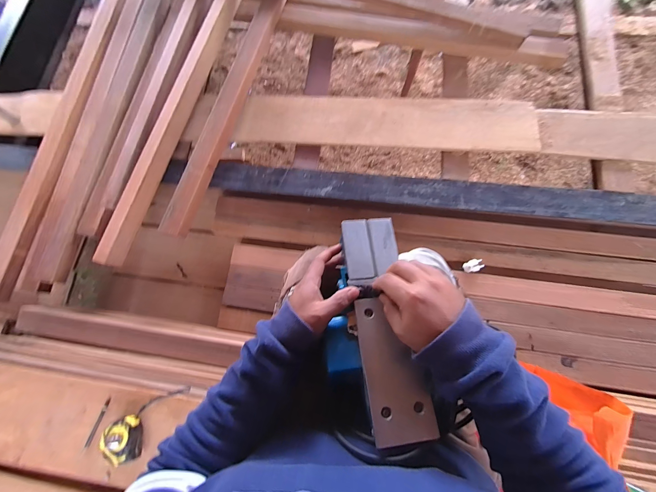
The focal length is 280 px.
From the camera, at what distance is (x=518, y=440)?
0.903 feet

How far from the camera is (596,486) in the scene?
267 mm

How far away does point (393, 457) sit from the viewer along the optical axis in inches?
12.43

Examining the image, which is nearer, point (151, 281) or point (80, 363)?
point (80, 363)

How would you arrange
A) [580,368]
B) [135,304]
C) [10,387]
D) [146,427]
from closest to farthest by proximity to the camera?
[146,427]
[10,387]
[580,368]
[135,304]

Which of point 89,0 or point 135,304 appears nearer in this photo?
point 135,304

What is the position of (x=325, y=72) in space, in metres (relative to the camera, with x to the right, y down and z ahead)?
(-0.008, -0.677, 1.102)

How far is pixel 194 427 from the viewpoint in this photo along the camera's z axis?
35.3 cm

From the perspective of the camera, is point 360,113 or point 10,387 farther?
point 360,113

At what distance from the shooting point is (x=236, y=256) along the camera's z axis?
0.986m

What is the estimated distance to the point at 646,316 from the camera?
0.828 m

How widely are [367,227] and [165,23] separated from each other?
1.260m

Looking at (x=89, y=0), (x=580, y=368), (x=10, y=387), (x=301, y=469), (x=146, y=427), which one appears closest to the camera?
(x=301, y=469)

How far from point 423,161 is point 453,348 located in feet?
6.184

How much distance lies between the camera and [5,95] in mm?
1270

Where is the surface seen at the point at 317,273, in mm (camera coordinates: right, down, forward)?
(-14, 38, 396)

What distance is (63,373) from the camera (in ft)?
2.297

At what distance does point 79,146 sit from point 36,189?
0.698 ft

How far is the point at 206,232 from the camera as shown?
1.046 meters

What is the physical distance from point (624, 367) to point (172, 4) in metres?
1.983

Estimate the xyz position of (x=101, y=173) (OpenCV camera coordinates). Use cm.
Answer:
(-76.6, -24.4, 95.5)

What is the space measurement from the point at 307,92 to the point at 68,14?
1536 millimetres

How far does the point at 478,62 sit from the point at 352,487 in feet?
8.806
